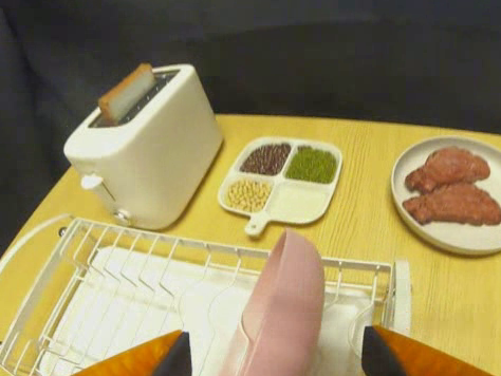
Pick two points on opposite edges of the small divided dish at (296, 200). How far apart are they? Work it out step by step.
Physical size ≈ 18.8 cm
Edge pixels: (218, 197), (342, 165)
Size in pixels = √((342 - 218)² + (197 - 165)²) = 128 px
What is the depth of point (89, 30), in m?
0.584
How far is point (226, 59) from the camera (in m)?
0.600
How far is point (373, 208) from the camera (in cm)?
44.1
